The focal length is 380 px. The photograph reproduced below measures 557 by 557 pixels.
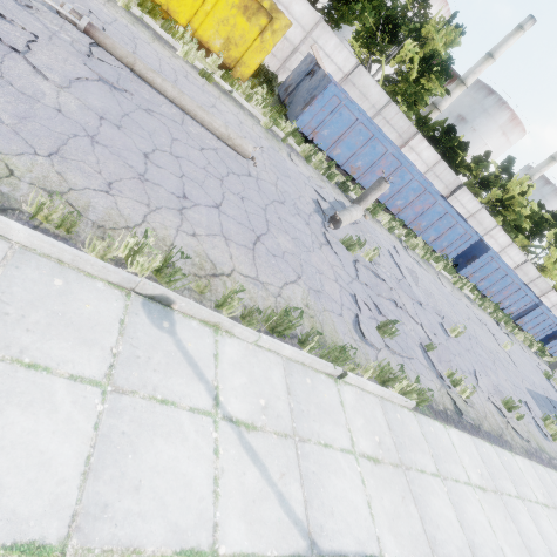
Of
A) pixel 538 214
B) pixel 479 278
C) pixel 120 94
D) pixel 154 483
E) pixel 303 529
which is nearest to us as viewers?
pixel 154 483

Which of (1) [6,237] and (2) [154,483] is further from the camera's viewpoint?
(1) [6,237]

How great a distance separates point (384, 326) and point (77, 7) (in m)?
8.38

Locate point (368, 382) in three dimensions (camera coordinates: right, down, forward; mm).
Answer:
(1347, 1502, 5613)

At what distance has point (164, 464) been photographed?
9.84 feet

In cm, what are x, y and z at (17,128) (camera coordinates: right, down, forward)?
(-273, -160, 400)

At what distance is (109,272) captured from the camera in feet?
11.7

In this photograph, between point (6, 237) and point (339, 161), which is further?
point (339, 161)

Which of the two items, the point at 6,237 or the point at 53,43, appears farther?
the point at 53,43

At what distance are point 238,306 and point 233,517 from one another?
2.24m

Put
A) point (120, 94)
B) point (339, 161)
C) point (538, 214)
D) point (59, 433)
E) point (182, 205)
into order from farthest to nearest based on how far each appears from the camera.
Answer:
point (538, 214) > point (339, 161) > point (120, 94) > point (182, 205) > point (59, 433)

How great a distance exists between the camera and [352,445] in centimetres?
470

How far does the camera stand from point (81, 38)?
20.4 feet

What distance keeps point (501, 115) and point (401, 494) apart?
64.5 metres

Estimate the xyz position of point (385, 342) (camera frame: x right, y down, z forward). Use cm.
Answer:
(209, 121, 729)

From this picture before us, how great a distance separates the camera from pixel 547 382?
62.6 ft

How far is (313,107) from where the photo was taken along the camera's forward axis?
1314 centimetres

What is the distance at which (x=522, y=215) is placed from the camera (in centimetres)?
2922

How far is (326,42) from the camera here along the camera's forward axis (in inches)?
698

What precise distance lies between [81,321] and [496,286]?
23685 millimetres

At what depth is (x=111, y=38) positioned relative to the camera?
6.52 metres

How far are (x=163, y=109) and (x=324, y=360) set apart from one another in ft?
17.5

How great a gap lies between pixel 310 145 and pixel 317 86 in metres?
2.31
